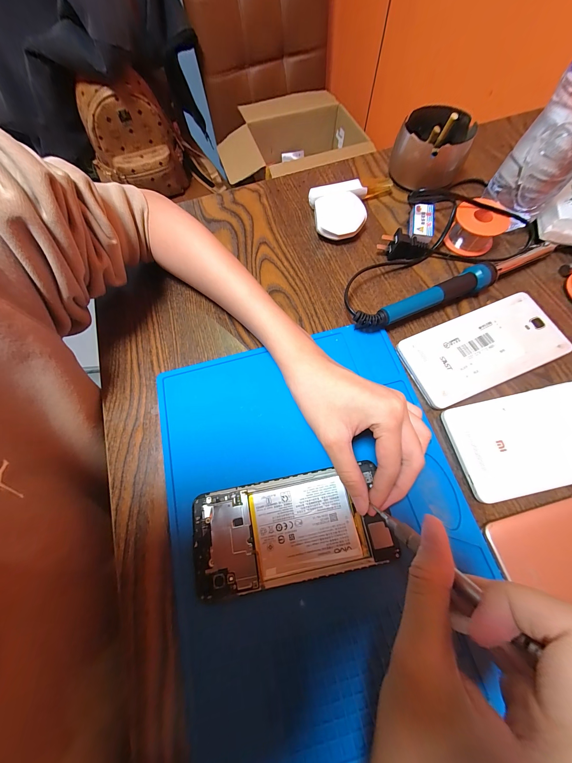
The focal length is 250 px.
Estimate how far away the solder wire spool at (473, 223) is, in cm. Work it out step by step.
Opposite edges: (490, 199), (466, 257)
True span across the view ≈ 7.0 cm
Span in pixels = √((490 − 466)² + (257 − 199)²) = 63 px
Distance from the camera = focal length × true span ÷ span in pixels = 250 × 7.0 ÷ 63 = 27.8 cm
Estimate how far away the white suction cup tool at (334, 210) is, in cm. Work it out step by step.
Opposite edges: (338, 182), (338, 241)
True span across the view ≈ 7.1 cm
Span in pixels = 241 − 182 = 59 px
Distance from the camera = focal length × true span ÷ span in pixels = 250 × 7.1 ÷ 59 = 30.1 cm
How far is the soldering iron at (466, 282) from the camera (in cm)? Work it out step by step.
Opposite edges: (355, 328), (554, 247)
True span across the view ≈ 22.0 cm
Span in pixels = √((554 − 355)² + (328 − 247)²) = 215 px
Distance from the camera = focal length × true span ÷ span in pixels = 250 × 22.0 ÷ 215 = 25.6 cm
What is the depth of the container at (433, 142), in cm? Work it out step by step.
Opposite edges: (392, 147), (470, 147)
True span across the view ≈ 9.8 cm
Span in pixels = 470 − 392 = 78 px
Distance from the camera = focal length × true span ÷ span in pixels = 250 × 9.8 ÷ 78 = 31.4 cm
